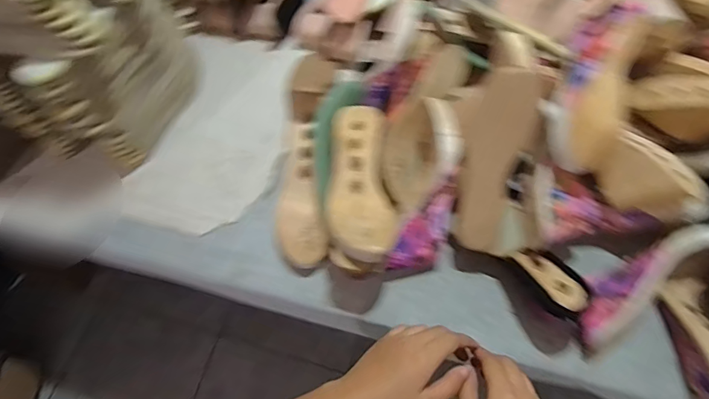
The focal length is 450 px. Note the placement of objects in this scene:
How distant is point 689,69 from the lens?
22.53 inches

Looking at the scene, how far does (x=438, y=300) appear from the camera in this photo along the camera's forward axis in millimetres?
621

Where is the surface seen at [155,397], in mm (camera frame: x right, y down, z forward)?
(-566, 561, 1296)

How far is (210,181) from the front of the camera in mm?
715

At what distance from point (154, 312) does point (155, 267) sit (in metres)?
0.821

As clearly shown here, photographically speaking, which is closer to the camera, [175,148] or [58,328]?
[175,148]

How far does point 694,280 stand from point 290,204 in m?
0.560

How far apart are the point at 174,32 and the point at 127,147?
193 mm

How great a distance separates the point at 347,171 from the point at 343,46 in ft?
0.945

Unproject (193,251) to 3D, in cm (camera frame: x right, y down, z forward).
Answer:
(-23.2, 7.4, 65.0)

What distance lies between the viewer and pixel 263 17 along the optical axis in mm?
792

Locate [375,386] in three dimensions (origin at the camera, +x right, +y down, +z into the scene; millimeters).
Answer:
(18, 160, 389)

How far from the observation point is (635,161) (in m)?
0.524

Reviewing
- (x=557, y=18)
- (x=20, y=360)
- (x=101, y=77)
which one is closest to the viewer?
(x=101, y=77)

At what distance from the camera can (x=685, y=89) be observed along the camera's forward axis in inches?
22.25

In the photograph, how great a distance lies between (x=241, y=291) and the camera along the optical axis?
637mm

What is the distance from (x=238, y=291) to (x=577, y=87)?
0.514 meters

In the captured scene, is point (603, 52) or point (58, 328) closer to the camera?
point (603, 52)

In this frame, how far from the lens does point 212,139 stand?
0.727 metres

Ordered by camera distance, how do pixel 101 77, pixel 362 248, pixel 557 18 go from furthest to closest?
pixel 557 18 → pixel 101 77 → pixel 362 248

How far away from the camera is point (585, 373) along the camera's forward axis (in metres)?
0.568

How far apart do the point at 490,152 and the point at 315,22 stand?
16.03 inches

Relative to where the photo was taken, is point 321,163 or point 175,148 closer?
point 321,163
